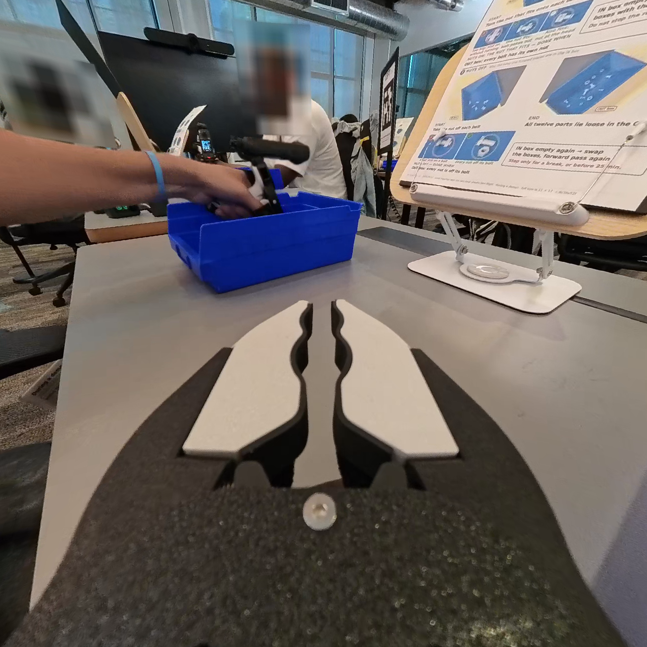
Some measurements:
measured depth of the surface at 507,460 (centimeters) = 6.2
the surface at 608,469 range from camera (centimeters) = 18.2
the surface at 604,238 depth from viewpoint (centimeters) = 26.8
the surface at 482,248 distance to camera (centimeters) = 59.2
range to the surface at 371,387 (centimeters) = 8.0
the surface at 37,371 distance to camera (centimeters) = 135.8
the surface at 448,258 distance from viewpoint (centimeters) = 53.2
